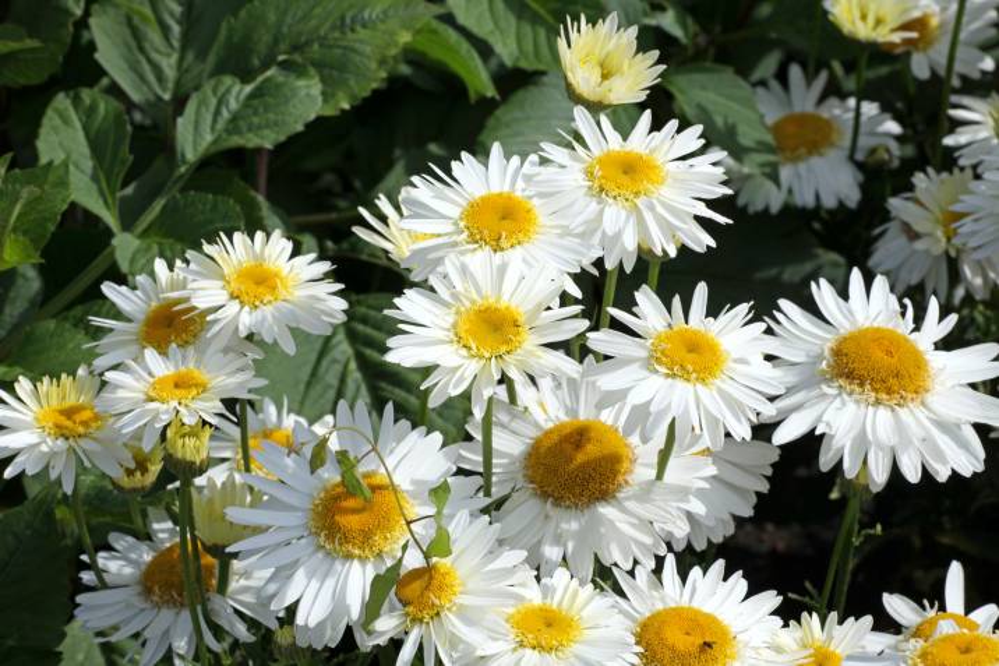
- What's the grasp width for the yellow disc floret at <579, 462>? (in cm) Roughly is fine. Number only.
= 3
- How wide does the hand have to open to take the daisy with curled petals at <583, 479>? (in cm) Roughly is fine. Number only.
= 6
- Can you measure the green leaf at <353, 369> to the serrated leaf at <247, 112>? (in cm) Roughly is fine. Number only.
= 9
